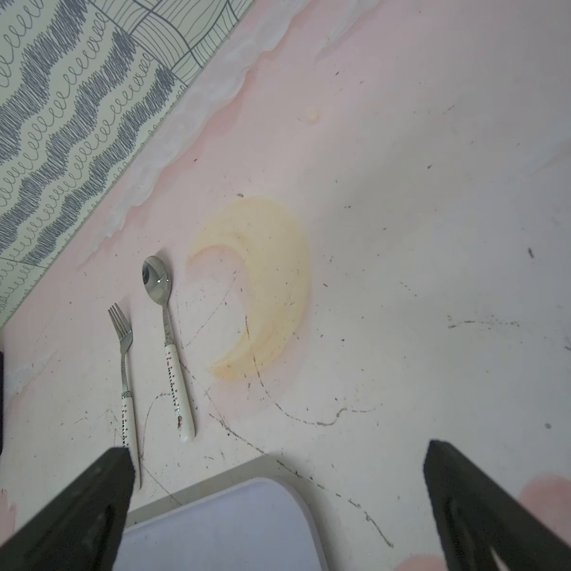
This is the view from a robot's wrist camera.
Moving the matching fork at (122, 326) which way, left or right, would make it more off-centre in the picture?
(A) left (B) right
Answer:
A
Should a person facing the camera turn right to look at the spoon at (157, 280)?
(A) no (B) yes
Answer:
B
